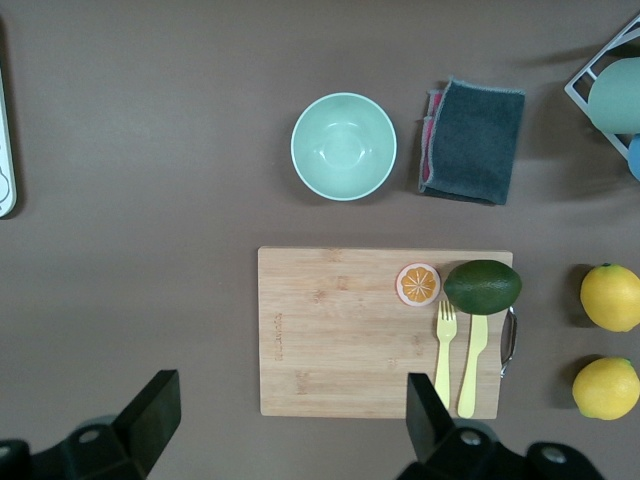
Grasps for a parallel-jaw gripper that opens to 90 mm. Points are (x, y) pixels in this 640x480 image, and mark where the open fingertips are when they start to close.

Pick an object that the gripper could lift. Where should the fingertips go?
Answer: [[475, 319], [484, 250]]

